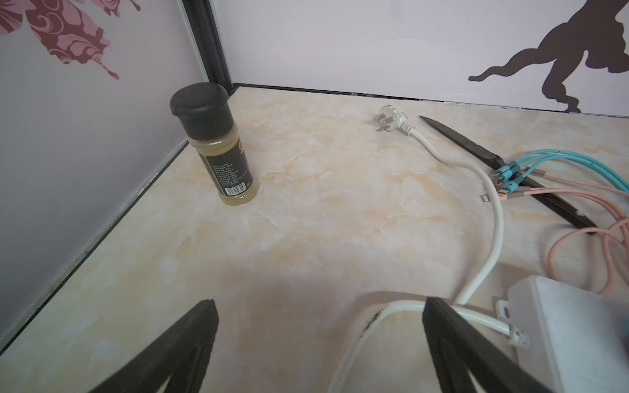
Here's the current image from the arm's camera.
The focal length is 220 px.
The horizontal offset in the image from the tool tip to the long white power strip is 16cm right.
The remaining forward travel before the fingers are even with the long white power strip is 2cm.
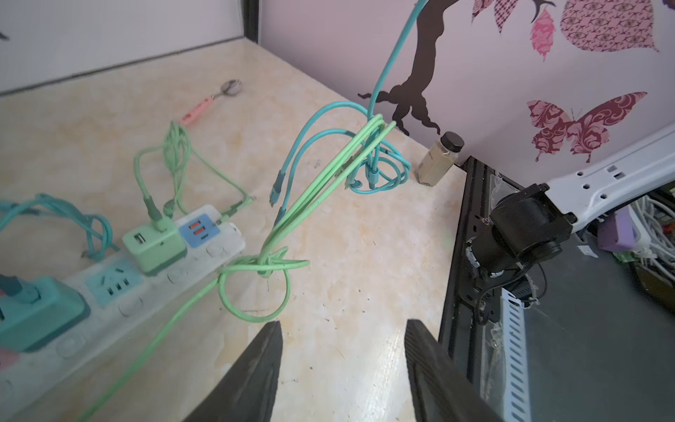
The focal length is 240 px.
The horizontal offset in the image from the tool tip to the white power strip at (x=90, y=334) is 21cm left.
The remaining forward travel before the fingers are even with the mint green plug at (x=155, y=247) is 12cm.
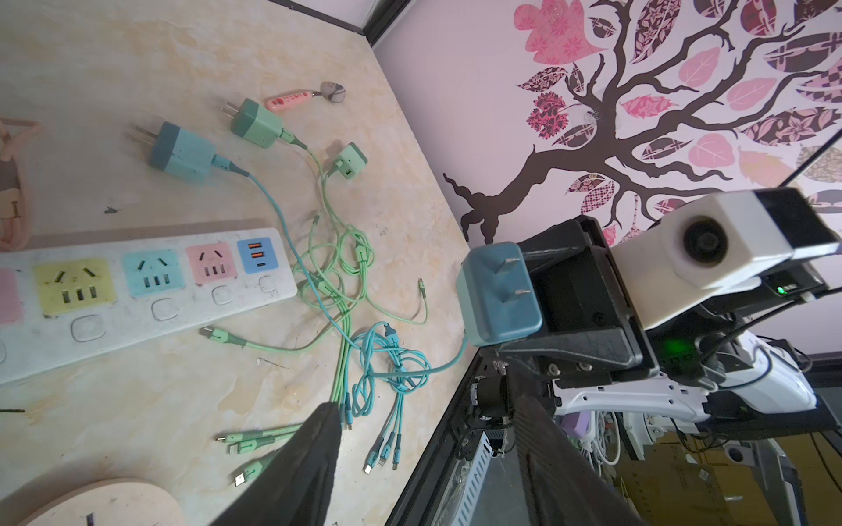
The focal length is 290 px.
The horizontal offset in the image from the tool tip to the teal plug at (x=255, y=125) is 21cm left.
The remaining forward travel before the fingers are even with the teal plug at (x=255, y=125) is 32cm.
